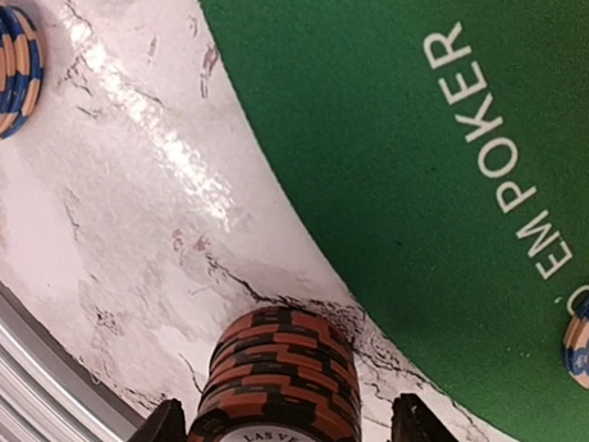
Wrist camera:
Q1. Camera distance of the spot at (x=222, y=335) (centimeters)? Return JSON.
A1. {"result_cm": 12.2}

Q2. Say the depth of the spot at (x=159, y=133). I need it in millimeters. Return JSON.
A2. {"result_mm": 103}

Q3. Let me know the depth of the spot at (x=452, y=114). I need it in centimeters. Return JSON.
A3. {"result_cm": 9.4}

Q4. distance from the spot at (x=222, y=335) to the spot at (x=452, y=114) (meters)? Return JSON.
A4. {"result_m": 0.084}

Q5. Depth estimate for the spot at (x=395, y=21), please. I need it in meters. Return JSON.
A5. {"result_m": 0.088}

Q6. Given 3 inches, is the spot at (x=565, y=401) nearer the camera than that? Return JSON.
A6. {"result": false}

